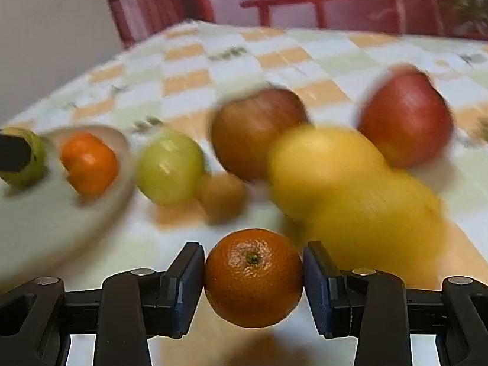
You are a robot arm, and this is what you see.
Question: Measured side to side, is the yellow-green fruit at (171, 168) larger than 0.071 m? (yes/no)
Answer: no

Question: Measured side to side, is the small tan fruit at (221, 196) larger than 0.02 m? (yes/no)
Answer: yes

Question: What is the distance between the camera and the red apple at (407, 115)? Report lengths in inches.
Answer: 9.2 in

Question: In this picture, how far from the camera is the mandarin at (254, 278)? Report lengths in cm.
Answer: 13.0 cm

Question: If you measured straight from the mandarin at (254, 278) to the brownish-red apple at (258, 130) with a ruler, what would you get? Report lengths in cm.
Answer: 14.1 cm

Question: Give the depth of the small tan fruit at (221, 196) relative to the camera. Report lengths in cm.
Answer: 26.2 cm

